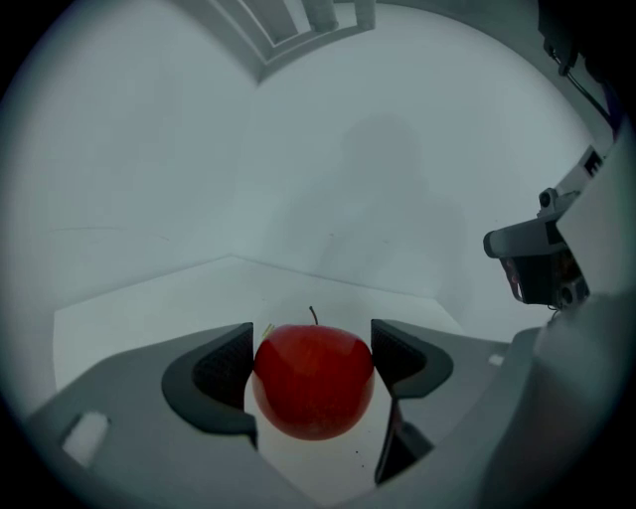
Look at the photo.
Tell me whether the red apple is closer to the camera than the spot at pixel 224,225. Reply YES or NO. YES
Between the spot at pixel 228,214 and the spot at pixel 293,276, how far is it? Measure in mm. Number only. 371
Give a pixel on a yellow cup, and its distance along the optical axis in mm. yellow cup not found
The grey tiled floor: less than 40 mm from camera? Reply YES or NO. no grey tiled floor visible
